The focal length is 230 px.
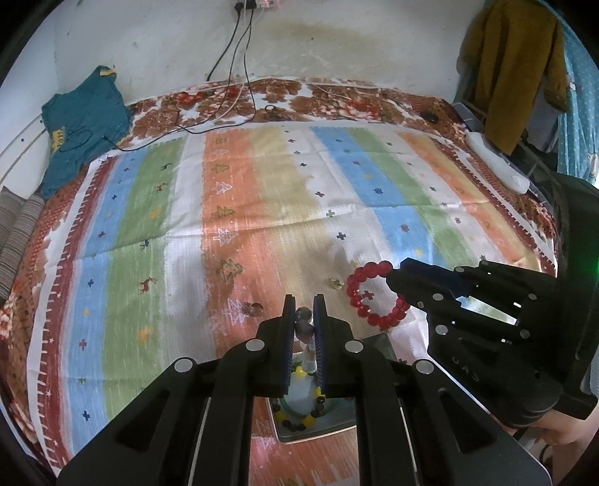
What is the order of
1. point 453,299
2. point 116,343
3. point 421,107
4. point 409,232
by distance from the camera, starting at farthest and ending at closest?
point 421,107
point 409,232
point 116,343
point 453,299

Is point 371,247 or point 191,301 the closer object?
point 191,301

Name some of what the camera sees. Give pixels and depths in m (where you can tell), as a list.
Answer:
- mirrored tray [337, 426]
- striped cloth [262, 194]: 0.434 m
- teal garment [81, 127]
- pastel bead bracelet [304, 327]

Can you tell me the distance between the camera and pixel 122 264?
0.981 ft

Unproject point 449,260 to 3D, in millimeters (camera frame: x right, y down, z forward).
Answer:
(289, 28, 390)

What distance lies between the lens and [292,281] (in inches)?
13.01

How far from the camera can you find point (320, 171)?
500mm

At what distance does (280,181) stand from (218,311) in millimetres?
294

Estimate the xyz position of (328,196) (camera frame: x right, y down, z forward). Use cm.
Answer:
(5.0, -10.0, 44.9)

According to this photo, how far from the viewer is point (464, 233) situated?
0.45m

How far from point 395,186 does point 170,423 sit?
0.57 meters

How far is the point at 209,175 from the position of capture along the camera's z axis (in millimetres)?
455

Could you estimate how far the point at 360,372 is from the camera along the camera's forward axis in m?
0.07

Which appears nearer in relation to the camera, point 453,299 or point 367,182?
point 453,299

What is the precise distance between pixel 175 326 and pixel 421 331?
1.121 ft

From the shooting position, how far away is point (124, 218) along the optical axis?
35.7 cm

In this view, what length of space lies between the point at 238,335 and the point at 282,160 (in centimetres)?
40.0

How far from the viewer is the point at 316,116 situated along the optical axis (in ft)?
2.33
